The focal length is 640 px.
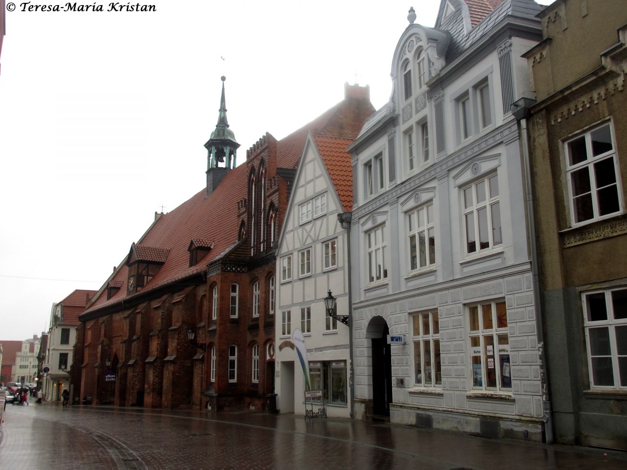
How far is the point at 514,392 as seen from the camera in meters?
14.4

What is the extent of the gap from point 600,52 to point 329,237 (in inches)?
534

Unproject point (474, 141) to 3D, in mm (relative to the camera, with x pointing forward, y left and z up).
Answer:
(16381, -4101, 2390)

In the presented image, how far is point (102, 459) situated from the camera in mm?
13452

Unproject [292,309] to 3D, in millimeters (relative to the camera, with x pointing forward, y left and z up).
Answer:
(27636, 919, -3192)

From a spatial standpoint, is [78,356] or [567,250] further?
[78,356]

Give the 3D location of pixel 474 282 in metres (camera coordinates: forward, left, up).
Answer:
(16.04, -4.03, -1.19)

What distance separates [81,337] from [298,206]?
37.2 m

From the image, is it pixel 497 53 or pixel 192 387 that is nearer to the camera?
pixel 497 53

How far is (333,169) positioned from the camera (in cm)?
2595

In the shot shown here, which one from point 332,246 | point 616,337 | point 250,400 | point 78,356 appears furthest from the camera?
point 78,356

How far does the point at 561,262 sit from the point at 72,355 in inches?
2230

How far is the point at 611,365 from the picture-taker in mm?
12278

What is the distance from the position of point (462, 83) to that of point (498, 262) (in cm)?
511

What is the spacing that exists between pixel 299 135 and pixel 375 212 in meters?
17.0

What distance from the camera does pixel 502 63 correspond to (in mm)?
15633

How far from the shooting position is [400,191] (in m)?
20.0

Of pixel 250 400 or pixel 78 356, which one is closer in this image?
pixel 250 400

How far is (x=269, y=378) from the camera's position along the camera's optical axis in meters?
29.9

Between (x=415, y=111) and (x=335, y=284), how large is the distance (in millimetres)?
7665

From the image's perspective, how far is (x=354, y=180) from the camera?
23533 millimetres

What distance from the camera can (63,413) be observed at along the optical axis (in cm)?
3442

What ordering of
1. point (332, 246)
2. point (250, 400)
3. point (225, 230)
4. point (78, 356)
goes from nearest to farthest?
point (332, 246) → point (250, 400) → point (225, 230) → point (78, 356)
